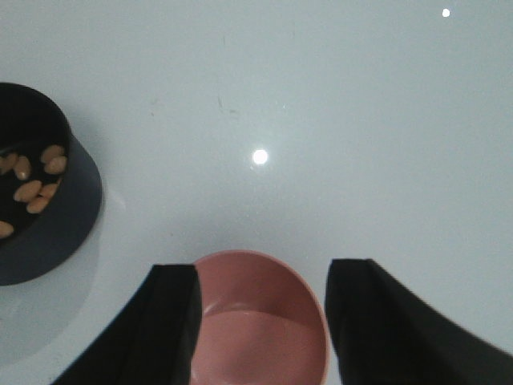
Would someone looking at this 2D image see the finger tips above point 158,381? Yes.
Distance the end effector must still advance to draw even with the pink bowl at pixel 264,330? Looking down the gripper's axis, the fingertips are behind the pink bowl at pixel 264,330 by 0.162 metres.
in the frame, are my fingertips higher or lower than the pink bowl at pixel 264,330 The fingertips are higher in the frame.
